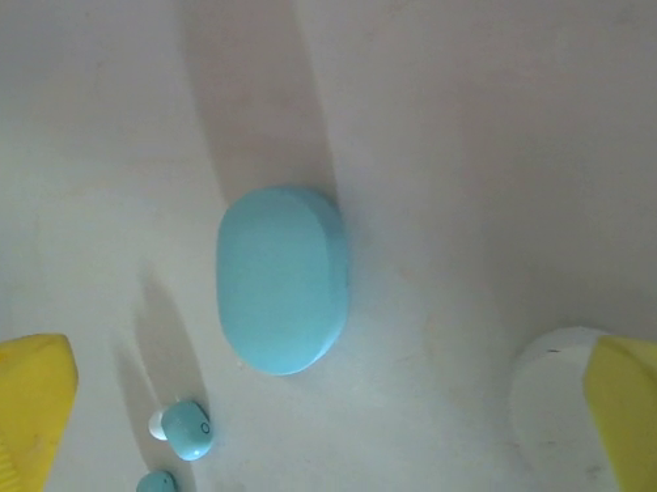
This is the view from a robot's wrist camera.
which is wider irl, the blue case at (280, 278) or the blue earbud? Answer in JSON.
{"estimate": "blue case"}

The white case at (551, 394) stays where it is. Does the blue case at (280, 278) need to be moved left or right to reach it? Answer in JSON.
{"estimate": "right"}

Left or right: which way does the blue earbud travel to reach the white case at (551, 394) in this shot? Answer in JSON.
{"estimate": "right"}

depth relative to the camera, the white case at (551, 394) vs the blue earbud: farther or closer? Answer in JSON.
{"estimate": "closer"}

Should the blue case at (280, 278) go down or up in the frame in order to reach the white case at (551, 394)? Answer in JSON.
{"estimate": "down"}

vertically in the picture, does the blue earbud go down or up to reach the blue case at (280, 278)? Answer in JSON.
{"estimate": "up"}

